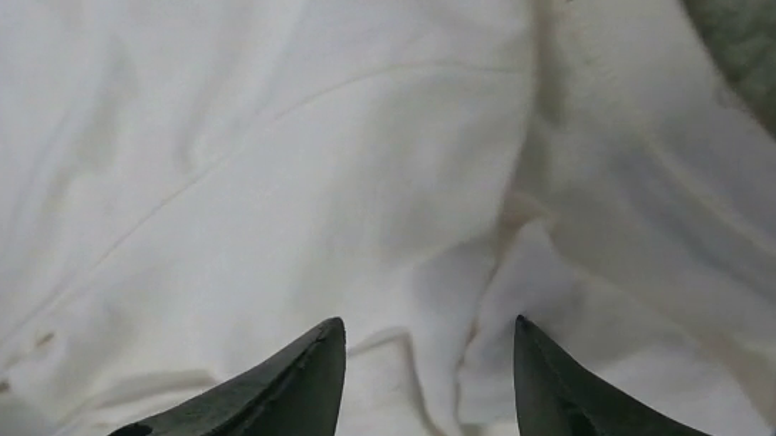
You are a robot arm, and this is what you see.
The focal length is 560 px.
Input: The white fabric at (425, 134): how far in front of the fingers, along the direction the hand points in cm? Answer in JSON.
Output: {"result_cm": 4.5}
